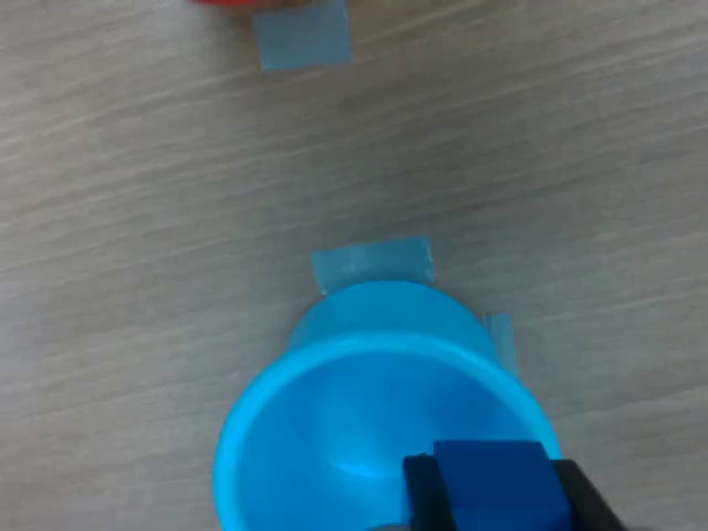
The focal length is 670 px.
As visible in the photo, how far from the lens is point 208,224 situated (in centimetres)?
25.1

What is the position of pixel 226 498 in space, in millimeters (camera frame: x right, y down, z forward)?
(-37, 68, 200)

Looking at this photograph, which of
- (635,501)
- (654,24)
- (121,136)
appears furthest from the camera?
(635,501)

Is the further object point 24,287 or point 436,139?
point 24,287

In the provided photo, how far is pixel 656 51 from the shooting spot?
0.732 feet

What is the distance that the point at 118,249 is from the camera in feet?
0.840

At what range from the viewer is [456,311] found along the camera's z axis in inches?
9.11

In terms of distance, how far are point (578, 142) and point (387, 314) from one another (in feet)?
0.301

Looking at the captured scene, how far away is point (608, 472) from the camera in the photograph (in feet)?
0.886

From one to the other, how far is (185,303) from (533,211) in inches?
5.30

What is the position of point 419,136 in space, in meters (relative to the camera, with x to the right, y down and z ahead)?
(0.023, -0.046, 0.236)

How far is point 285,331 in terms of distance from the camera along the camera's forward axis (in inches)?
10.29

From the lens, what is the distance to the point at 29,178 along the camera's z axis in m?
0.250

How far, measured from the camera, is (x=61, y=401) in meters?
0.277

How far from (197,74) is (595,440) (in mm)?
203

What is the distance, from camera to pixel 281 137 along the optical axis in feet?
0.786

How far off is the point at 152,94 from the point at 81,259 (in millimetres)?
69

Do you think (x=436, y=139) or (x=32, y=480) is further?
(x=32, y=480)

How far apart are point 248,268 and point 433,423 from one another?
9.3cm

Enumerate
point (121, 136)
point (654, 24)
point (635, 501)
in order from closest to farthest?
point (654, 24)
point (121, 136)
point (635, 501)

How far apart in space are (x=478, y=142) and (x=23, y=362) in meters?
0.197

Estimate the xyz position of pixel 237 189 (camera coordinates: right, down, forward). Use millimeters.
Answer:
(-42, -28, 246)

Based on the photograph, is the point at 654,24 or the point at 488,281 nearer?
the point at 654,24
